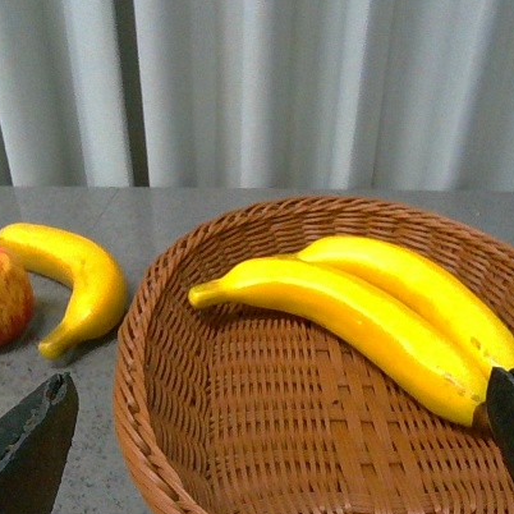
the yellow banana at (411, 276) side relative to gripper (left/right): Right
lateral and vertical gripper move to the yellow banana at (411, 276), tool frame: Right by 11.9 centimeters, down by 11.1 centimeters
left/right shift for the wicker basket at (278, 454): Right by 1.9 centimeters
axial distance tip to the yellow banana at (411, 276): 22.6 centimeters
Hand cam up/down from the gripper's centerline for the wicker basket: Down
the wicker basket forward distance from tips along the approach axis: 10.9 centimeters
